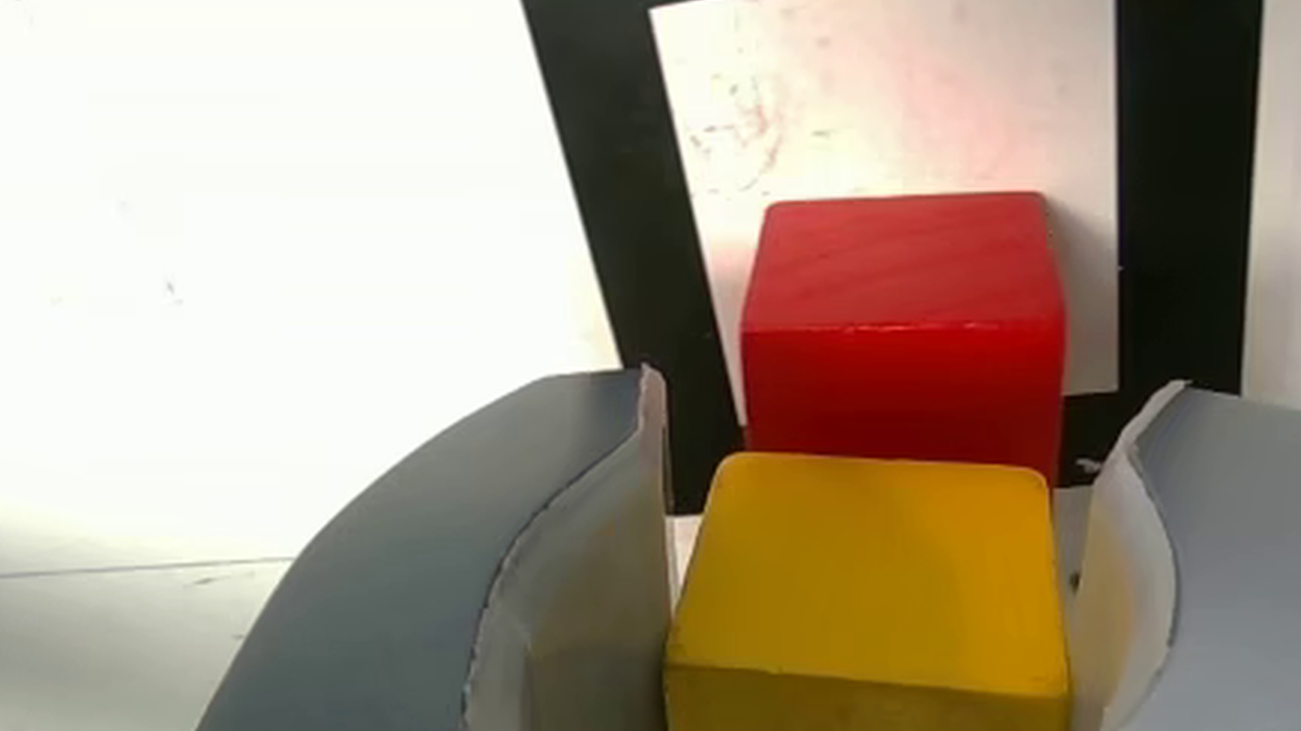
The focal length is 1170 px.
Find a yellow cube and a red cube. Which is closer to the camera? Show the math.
Yellow cube: at (864, 639), depth ~ 11.6 cm
Red cube: at (903, 331), depth ~ 14.2 cm
Compare the depths: 11.6 < 14.2
Closer: yellow cube
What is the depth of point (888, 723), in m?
0.113
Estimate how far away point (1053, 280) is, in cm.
14.6
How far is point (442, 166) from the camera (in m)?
0.183
